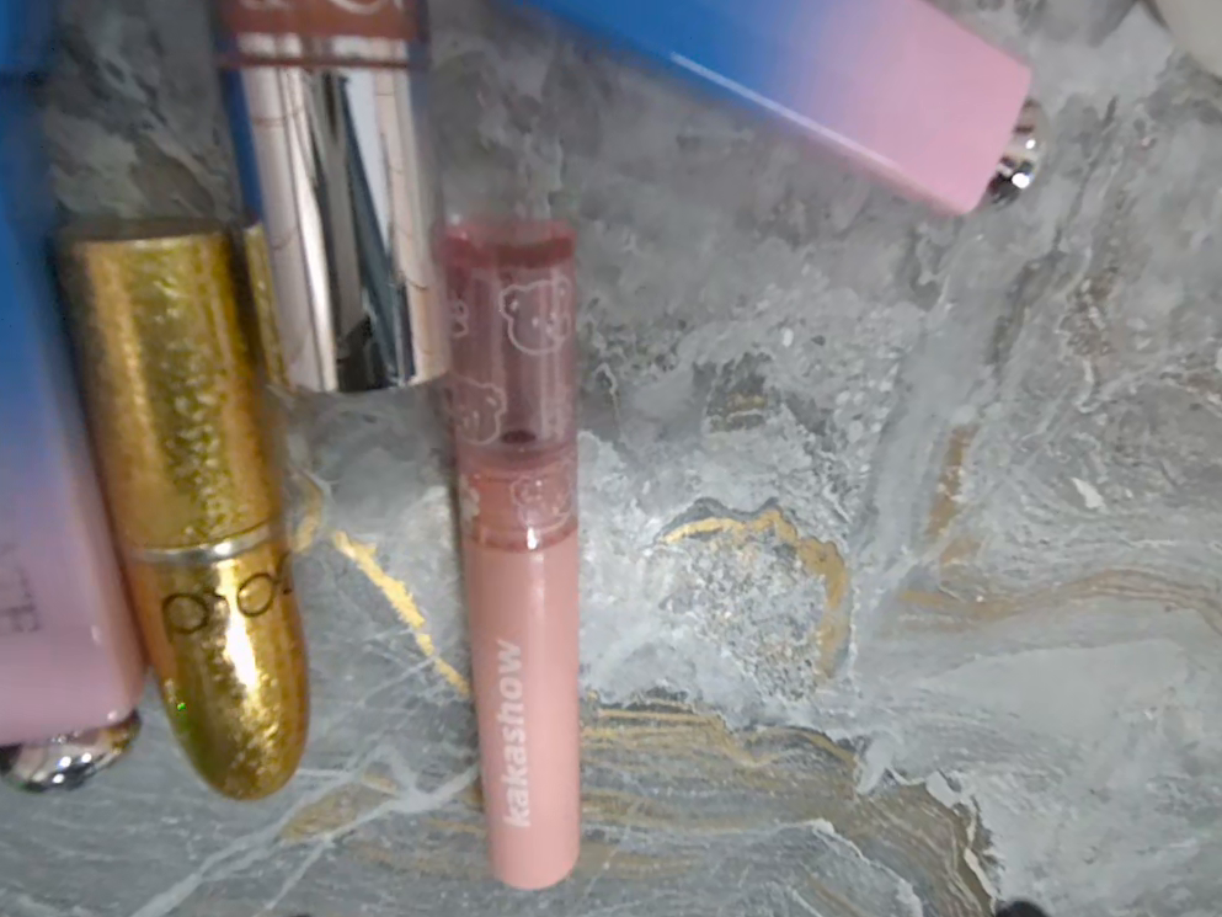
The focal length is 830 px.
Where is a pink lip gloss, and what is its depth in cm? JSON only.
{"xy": [537, 312], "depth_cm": 10.4}
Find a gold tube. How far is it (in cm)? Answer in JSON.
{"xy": [151, 281], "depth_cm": 8.9}
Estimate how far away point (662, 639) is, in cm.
15.0
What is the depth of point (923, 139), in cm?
10.9
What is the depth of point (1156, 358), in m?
0.167
